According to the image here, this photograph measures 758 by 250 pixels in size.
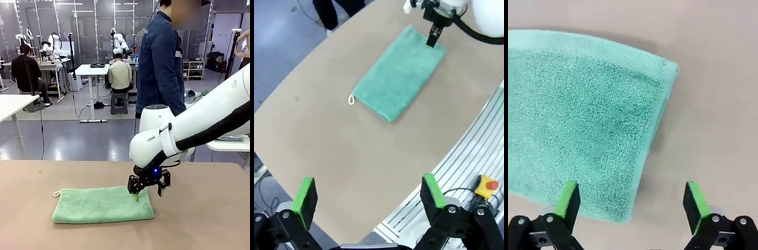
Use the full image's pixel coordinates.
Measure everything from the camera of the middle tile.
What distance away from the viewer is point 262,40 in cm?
165.2

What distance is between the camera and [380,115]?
0.607 metres

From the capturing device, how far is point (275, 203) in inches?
55.53

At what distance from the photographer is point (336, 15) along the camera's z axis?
138.6 cm

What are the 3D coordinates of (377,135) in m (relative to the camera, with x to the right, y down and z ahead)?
(-0.004, 0.034, 0.597)

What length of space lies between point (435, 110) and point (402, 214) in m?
0.418

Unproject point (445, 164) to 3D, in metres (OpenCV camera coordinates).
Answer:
(0.269, 0.156, 0.714)

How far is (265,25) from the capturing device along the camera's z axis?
1682 mm

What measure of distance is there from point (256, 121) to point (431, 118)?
634mm

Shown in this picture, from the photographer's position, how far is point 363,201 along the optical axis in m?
0.567

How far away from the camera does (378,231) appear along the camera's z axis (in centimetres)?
67.6

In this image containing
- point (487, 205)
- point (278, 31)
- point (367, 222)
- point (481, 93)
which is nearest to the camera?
point (367, 222)

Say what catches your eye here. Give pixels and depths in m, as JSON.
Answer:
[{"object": "towel", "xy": [400, 72], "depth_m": 0.625}]

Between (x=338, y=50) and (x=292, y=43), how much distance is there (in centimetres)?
133.2

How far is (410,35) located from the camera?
2.122 ft

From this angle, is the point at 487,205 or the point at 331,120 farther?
the point at 487,205

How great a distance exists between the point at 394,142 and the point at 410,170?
10.4 cm

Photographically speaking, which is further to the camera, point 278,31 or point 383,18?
point 278,31
